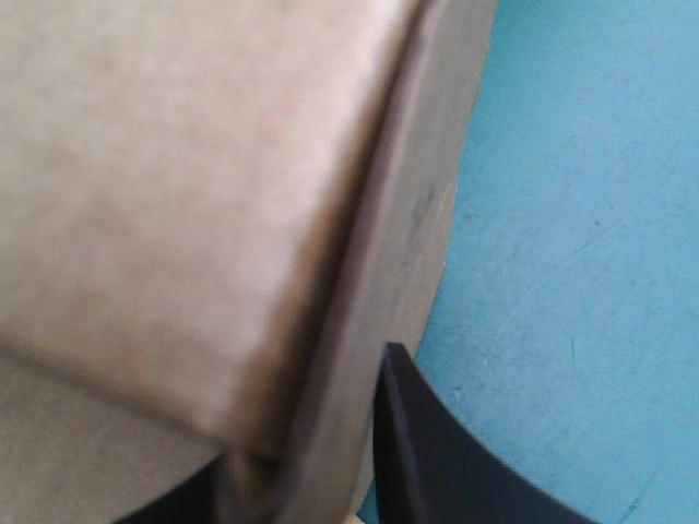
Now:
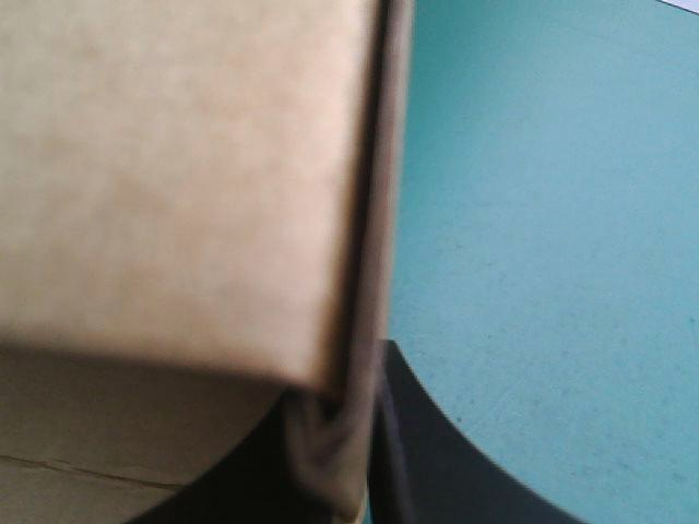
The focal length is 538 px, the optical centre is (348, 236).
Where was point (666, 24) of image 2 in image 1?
out of view
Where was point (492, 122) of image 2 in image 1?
out of view
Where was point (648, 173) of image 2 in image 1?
out of view
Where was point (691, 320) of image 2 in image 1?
out of view
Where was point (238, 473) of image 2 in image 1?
on the gripper
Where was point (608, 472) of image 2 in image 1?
out of view
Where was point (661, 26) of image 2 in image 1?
out of view
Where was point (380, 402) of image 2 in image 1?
on the gripper
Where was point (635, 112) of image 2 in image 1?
out of view
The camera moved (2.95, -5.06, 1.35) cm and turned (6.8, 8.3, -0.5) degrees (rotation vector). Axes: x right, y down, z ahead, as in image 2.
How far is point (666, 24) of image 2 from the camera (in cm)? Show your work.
Match in image 1: out of view, so can't triangulate
Estimated depth: about 34.8 cm
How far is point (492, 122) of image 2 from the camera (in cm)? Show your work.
Match in image 1: out of view, so can't triangulate
Estimated depth: about 30.6 cm
